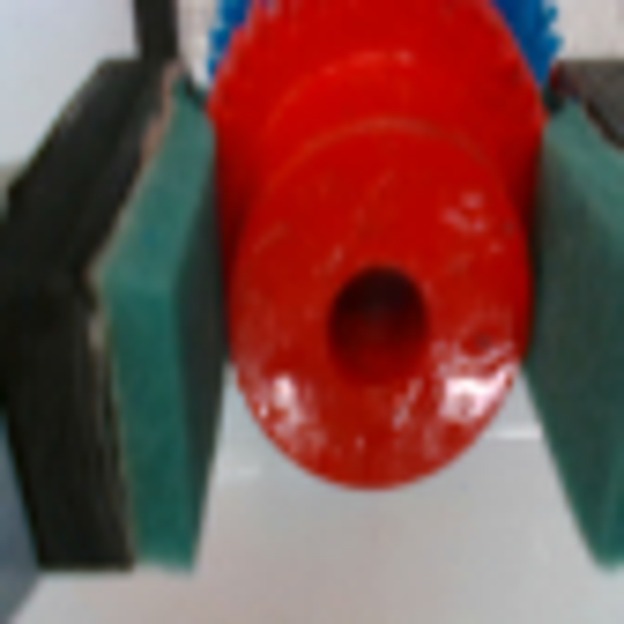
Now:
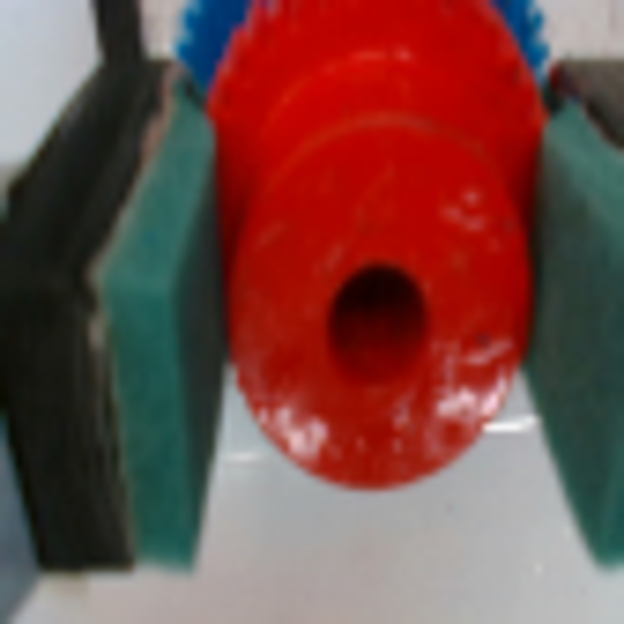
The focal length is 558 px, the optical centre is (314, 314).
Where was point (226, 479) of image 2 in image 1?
[248, 486]
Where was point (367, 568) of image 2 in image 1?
[387, 571]
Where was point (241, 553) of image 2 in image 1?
[262, 559]
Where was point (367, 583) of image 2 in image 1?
[387, 586]
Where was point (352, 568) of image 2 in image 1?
[372, 571]
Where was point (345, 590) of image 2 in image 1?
[364, 593]
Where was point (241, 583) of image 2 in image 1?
[261, 588]
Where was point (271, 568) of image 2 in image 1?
[291, 573]
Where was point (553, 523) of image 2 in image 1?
[569, 524]
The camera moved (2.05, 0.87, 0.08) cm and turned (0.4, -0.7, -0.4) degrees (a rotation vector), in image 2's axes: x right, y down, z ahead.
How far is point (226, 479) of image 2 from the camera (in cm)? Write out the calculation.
Same point in image 1: (248, 486)
Lens distortion: small
Corrected for the turn = (248, 486) rotated by (-0.4, 0.7, 0.4) degrees = (254, 490)
Shift in x = 254 - 226 = 28 px
Pixels from centre = 254 - 314 = -60 px
Depth = (focal length × move right - pixels from centre × move ahead) / shift = (558 × 2.05 - (-60) × 0.08) / 28 = (1143.9 - (-4.8)) / 28 = 1148.7 / 28 = 41.0 cm
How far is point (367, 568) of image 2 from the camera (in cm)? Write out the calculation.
Same point in image 1: (387, 571)
Lens distortion: too large to triangulate
Depth ≈ 42.9 cm
